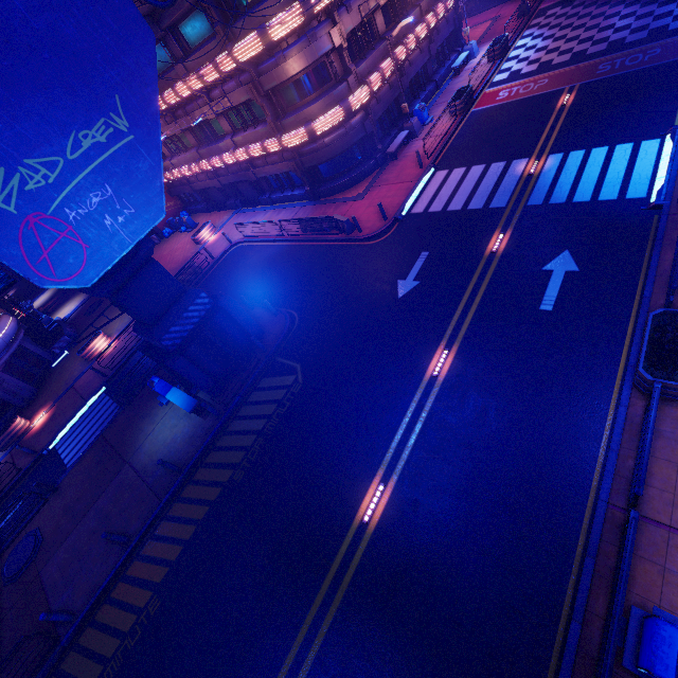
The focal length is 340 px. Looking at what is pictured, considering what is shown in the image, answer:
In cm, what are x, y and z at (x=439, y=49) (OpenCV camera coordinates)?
(813, -2354, 2755)

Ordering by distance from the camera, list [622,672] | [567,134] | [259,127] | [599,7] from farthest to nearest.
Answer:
[599,7] > [259,127] > [567,134] > [622,672]

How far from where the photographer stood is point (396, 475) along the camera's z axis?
1023 centimetres

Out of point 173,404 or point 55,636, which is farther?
point 173,404

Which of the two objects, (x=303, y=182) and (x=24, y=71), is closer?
(x=24, y=71)

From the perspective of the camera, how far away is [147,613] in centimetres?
1103

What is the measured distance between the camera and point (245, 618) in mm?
9648

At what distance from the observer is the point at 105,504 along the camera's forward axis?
14773mm

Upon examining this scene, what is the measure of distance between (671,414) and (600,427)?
143 cm

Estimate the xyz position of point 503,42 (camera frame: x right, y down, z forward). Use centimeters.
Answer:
(1233, -2216, 2538)

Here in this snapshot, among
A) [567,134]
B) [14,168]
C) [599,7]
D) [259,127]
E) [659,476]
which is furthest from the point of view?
[599,7]

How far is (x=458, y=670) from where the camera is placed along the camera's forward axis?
7176 millimetres

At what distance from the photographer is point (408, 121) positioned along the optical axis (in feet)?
76.1

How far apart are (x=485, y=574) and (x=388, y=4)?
3073 centimetres

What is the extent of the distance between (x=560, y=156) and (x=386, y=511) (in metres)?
17.4

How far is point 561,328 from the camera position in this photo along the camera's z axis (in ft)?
35.2

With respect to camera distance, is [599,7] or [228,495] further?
[599,7]

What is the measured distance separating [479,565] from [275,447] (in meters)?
7.56

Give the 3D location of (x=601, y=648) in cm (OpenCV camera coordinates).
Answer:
(491, 581, 635)

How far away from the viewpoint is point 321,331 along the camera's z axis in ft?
51.8

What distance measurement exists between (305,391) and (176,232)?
29238mm

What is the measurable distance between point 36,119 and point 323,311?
37.3 feet

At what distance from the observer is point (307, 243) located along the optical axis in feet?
70.8
